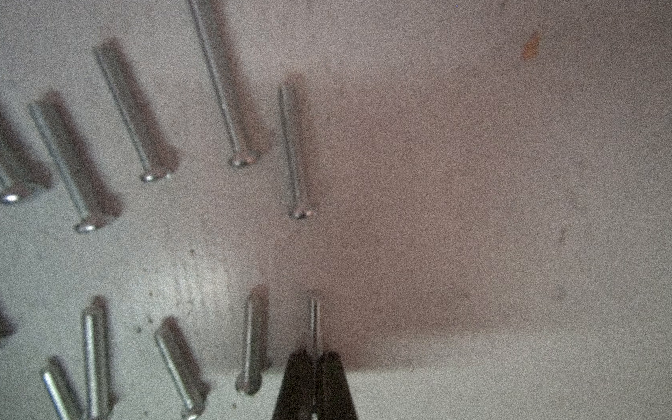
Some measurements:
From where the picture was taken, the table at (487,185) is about 8.5 centimetres away.
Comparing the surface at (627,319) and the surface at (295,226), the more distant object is the surface at (627,319).
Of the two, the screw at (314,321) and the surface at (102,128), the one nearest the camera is the surface at (102,128).
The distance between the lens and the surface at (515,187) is 8.6 centimetres.
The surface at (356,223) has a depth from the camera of 8.4 centimetres.
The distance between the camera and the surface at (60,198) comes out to 7.3 centimetres.
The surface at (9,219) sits 7.3 centimetres from the camera.
